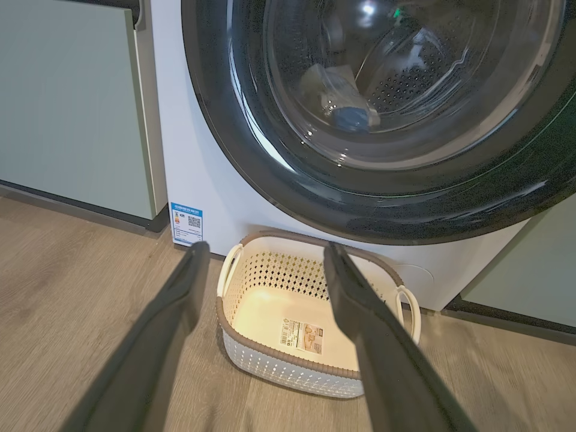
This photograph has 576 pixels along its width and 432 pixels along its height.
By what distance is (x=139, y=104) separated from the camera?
441mm

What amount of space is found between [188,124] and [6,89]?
1.117 feet

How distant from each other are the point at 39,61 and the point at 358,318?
589mm

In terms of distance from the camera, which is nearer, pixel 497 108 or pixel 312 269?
pixel 497 108

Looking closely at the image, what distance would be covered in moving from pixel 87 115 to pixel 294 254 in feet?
1.438

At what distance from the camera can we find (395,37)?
34.9cm

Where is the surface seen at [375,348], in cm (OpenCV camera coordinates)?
(1.9, 2.9, 6.5)

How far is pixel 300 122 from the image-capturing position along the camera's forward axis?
426mm

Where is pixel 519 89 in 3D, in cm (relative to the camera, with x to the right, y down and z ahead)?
(25.5, -14.0, 32.7)

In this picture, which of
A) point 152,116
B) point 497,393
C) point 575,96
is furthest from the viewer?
point 497,393

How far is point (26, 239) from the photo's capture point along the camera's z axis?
0.627m

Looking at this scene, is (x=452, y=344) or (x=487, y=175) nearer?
(x=487, y=175)

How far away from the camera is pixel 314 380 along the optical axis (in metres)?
0.417

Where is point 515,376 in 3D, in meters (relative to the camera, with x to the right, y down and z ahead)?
(0.443, 0.312, 0.585)

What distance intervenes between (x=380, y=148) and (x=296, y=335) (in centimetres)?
36.3

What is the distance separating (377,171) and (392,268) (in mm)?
195

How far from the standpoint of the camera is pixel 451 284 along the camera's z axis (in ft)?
1.866

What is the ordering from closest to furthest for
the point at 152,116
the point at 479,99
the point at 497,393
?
the point at 479,99 < the point at 152,116 < the point at 497,393

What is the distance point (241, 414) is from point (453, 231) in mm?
412

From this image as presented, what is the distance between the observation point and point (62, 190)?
596 mm

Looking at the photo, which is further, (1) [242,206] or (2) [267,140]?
(1) [242,206]

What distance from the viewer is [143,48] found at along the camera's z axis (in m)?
0.394

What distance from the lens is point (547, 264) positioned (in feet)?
1.639
